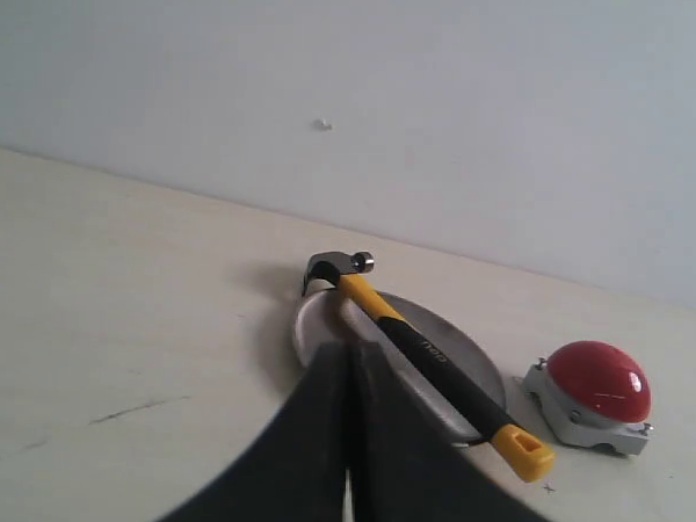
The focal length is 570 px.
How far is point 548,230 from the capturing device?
794 mm

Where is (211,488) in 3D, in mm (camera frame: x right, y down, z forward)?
(-16, 27, 69)

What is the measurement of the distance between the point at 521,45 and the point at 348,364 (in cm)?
62.6

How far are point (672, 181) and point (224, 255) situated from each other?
2.026 feet

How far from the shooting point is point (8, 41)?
0.538m

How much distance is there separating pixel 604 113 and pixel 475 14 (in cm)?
22.2

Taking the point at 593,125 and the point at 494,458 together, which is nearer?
the point at 494,458

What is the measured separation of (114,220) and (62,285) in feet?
0.399

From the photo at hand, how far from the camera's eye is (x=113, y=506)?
12.52 inches

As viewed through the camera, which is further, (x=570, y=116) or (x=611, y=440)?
(x=570, y=116)

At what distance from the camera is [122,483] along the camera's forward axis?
33.1 cm

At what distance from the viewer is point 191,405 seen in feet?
1.298

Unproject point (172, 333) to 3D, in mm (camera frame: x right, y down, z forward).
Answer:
(-137, 56, 450)

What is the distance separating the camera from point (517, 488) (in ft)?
1.439

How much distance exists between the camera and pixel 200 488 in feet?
1.132

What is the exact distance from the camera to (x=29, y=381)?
369 millimetres

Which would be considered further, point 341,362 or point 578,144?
point 578,144

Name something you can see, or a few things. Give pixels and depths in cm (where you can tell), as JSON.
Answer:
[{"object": "button", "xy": [595, 379], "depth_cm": 50.1}, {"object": "plate", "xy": [471, 374]}, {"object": "hammer", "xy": [425, 352], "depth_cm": 48.2}]
